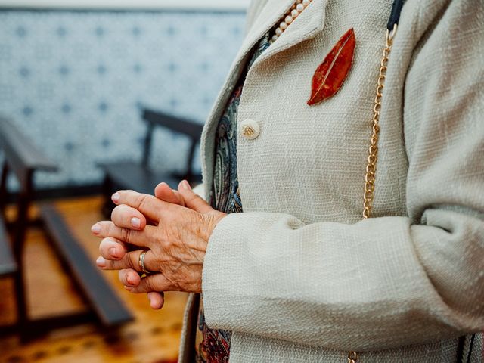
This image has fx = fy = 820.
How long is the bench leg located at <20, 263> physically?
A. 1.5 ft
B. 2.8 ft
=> A
